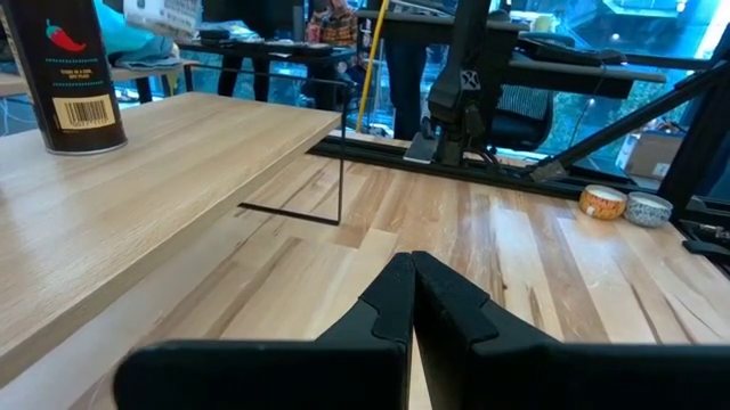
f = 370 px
[request] distance camera the surface at (577, 222)
[centimetres]
[reply] 58.8 cm
[request] Depth estimate for the surface at (447, 181), please. [centimetres]
[reply] 68.7 cm
[request] quick q: the surface at (33, 213) under 30 cm from the cam?
[reply] Yes
[request] What distance is the surface at (289, 180) from the camera at? [centimetres]
[reply] 62.3 cm
[request] Tell me the distance from the viewpoint to the surface at (5, 257). [centimetres]
[reply] 14.8 cm
